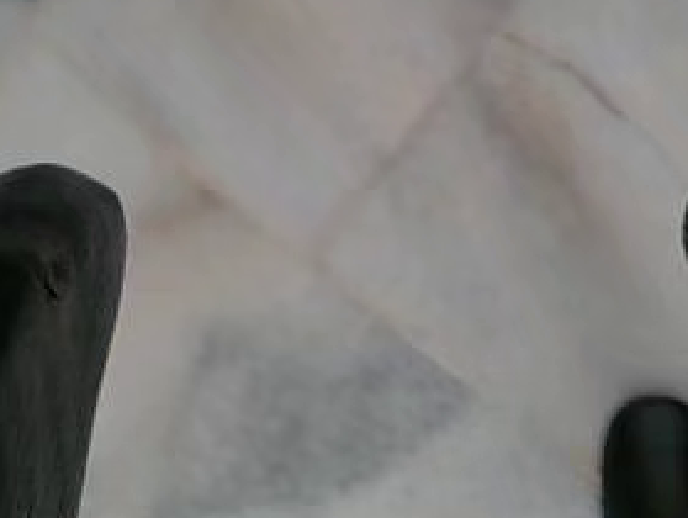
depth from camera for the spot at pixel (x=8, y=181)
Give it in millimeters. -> 90 mm
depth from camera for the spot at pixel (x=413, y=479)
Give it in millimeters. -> 657 mm
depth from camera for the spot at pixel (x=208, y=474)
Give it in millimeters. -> 678 mm
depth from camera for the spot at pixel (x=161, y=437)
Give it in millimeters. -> 684 mm
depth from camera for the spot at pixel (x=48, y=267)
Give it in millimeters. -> 77 mm
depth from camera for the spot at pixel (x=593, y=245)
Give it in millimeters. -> 639 mm
